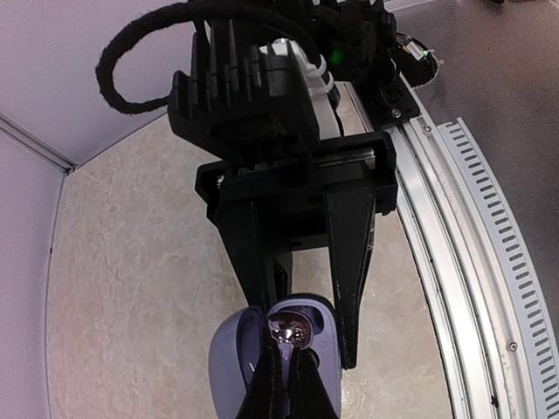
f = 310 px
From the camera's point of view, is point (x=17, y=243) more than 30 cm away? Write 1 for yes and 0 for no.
1

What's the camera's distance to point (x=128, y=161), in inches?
Approx. 22.4 in.

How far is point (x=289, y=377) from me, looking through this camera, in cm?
Approx. 7.9 cm.

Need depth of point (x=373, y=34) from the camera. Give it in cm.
Approx. 22.0 cm.

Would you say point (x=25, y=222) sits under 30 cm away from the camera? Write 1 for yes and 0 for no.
0

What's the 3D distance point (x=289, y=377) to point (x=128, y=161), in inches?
Approx. 23.6 in.

